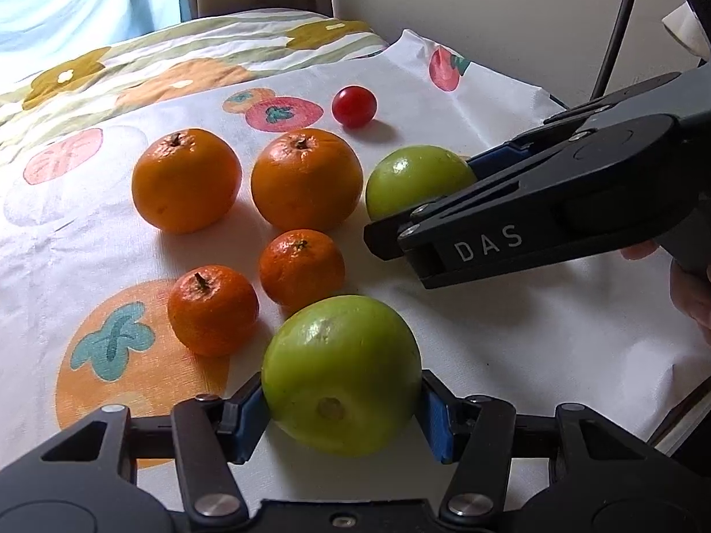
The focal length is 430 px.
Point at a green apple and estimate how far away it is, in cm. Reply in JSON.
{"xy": [343, 364], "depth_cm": 11.3}
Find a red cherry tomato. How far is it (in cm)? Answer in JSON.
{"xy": [352, 104], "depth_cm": 28.3}
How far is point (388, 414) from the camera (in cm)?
11.7
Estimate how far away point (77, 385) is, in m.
0.16
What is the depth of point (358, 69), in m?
0.37
